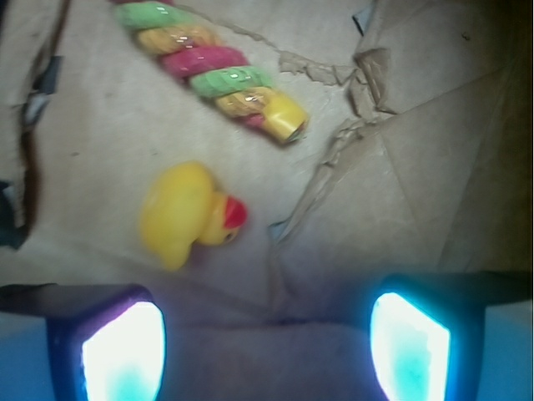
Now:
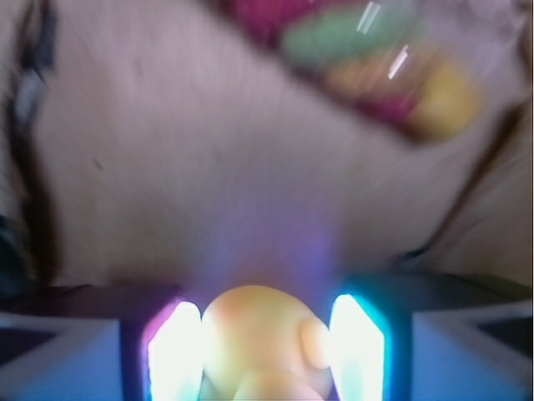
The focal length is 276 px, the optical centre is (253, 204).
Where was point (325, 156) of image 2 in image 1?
[221, 156]
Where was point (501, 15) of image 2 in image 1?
[337, 69]
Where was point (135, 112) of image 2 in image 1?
[103, 122]
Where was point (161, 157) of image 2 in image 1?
[117, 151]
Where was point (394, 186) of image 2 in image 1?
[266, 178]
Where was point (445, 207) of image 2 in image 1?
[300, 193]
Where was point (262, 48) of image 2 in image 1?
[183, 88]
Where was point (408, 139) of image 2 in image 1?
[273, 148]
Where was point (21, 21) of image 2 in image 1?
[36, 59]
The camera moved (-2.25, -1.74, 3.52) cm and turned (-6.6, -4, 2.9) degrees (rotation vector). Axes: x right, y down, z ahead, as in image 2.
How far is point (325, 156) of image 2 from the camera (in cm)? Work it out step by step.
Match in image 1: (221, 156)
Lens distortion: small
With the camera's turn undone = (221, 156) rotated by (6.6, 4, -2.9) degrees = (237, 124)
Parallax in x = 237 − 325 = -88 px
Pixels from centre = 237 − 253 = -16 px
Depth = (focal length × move right − pixels from centre × move ahead) ÷ parallax = (276 × (-2.25) − (-16) × 3.52) ÷ (-88) = (-621 − (-56.32)) ÷ (-88) = -564.68 ÷ (-88) = 6.4 cm
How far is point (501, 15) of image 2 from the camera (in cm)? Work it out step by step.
Match in image 1: (337, 69)
Lens distortion: too large to triangulate
Depth ≈ 5.2 cm
